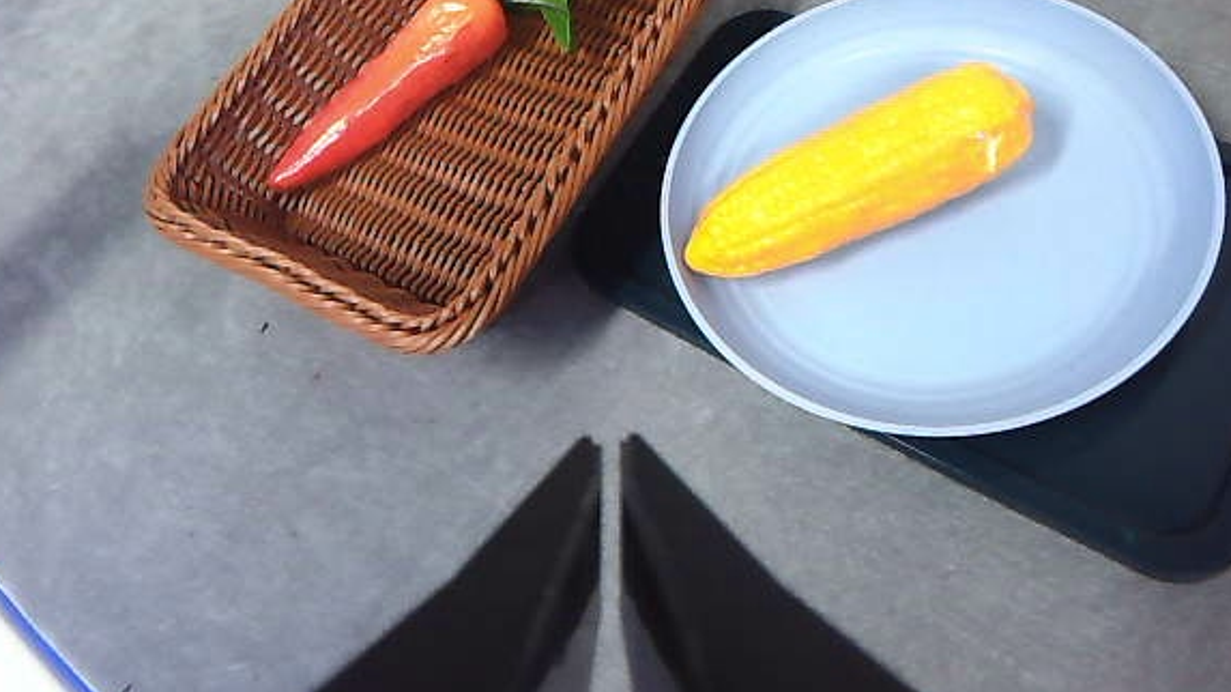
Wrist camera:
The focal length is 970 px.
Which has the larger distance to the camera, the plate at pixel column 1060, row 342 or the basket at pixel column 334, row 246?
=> basket
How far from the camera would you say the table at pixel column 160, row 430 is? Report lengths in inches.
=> 17.3
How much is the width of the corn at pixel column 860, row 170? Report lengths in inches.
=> 1.7
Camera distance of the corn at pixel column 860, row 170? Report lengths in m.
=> 0.354
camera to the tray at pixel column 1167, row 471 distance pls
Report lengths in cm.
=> 31.7
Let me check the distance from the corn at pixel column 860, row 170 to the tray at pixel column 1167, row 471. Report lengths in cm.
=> 14.0
